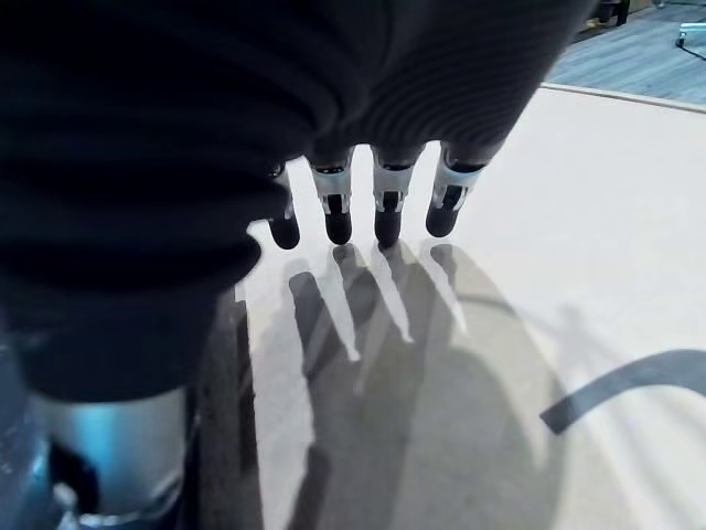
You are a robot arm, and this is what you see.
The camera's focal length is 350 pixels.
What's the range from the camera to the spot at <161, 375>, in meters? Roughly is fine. 0.06 m
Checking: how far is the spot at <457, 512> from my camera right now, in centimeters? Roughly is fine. 8 cm
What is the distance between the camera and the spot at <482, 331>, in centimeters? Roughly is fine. 11 cm
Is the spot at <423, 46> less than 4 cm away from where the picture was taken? no
